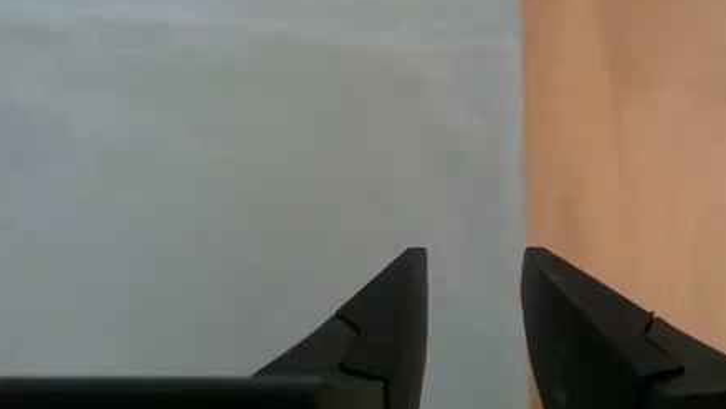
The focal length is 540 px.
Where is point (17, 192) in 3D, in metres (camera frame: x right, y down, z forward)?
(-0.093, -0.003, 0.156)

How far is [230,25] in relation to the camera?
0.560 ft

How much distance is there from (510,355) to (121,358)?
0.100 meters

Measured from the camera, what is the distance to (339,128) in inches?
6.31

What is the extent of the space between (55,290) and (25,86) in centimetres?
6.2

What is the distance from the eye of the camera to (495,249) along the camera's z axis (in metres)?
0.149

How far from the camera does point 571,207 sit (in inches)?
5.98

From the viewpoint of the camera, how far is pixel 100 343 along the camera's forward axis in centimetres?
14.4

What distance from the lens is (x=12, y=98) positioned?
0.164m

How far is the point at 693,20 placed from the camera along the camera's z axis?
0.557 ft

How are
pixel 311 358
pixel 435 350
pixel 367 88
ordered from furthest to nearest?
pixel 367 88
pixel 435 350
pixel 311 358

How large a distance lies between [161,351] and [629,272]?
12.8 centimetres

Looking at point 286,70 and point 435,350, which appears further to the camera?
point 286,70

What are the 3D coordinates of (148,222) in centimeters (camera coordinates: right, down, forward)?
(-5.8, 0.5, 15.3)

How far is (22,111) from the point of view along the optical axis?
0.163 meters

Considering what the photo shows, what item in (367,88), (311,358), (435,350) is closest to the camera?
(311,358)

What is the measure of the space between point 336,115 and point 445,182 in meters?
0.038

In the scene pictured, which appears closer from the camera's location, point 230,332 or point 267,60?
point 230,332

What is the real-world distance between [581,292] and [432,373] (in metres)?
0.067

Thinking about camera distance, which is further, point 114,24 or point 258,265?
point 114,24

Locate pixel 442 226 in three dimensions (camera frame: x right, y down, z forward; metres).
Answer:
(0.023, 0.006, 0.151)

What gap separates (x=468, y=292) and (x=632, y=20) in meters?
0.109

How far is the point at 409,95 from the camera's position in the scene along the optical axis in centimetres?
16.3
